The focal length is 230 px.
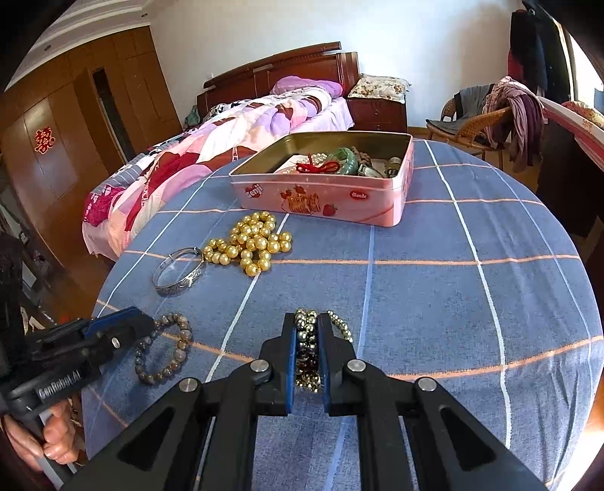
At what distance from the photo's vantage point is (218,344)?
0.490 feet

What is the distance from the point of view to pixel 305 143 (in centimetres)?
33.3

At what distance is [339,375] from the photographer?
71 mm

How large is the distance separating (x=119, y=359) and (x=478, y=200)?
386 mm

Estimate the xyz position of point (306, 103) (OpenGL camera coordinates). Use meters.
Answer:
(0.011, 0.960, -1.191)

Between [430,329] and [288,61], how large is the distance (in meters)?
2.55

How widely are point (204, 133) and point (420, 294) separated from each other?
116.7cm

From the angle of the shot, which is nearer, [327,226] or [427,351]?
[427,351]

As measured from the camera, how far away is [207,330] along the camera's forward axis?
0.525 ft

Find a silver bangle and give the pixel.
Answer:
(189, 278)

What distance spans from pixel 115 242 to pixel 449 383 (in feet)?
3.66

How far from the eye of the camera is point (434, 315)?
0.422ft

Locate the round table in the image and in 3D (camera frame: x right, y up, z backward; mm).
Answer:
[491,264], at (146, -4, -138)

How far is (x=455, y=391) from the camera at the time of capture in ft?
0.29

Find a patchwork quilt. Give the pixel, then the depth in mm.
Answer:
(227, 144), 799 mm

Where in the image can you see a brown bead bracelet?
(181, 340)

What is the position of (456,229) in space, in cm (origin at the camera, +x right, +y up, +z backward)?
(13.7, 2.8, -17.6)

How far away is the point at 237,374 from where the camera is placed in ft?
0.22

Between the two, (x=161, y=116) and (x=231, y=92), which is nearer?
(x=231, y=92)

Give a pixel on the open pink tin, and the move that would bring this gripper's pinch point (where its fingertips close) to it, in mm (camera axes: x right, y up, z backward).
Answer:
(321, 200), offset (15, 93, -86)

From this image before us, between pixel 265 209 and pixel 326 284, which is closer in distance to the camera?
pixel 326 284

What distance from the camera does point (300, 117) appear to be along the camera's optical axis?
3.610 feet

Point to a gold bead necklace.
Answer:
(253, 246)
